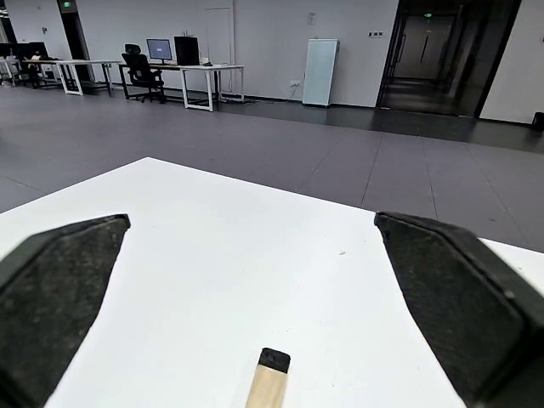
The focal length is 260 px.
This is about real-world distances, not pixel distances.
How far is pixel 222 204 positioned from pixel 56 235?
38.7cm

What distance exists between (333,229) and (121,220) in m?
0.343

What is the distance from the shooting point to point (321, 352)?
230 mm

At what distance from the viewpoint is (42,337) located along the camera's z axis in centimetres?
5.8

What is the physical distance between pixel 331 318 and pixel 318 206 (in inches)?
8.76

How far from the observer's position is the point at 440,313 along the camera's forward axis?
0.215ft

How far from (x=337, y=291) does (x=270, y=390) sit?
0.132 metres

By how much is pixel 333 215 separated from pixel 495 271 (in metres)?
0.379

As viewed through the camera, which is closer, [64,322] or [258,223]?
[64,322]

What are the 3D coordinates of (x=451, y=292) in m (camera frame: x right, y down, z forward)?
(0.045, 0.020, 0.062)

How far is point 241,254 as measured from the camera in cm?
34.2

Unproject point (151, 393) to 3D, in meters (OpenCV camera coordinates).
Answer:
(-0.088, 0.142, 0.200)

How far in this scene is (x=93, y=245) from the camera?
7.8 centimetres

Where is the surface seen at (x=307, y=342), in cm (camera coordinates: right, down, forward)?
(3.9, 12.2, 23.9)

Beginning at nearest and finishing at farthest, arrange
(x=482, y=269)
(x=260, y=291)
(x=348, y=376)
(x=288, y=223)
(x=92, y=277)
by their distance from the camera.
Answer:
(x=482, y=269) < (x=92, y=277) < (x=348, y=376) < (x=260, y=291) < (x=288, y=223)

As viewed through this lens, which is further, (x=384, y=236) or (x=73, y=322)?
(x=384, y=236)

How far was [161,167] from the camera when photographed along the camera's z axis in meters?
0.589

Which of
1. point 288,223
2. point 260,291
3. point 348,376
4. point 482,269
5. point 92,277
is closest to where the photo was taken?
point 482,269

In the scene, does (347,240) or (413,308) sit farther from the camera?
(347,240)

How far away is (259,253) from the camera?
34.5 centimetres

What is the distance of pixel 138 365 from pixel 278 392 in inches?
4.65

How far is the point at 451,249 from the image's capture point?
62mm

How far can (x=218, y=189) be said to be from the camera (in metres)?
0.501
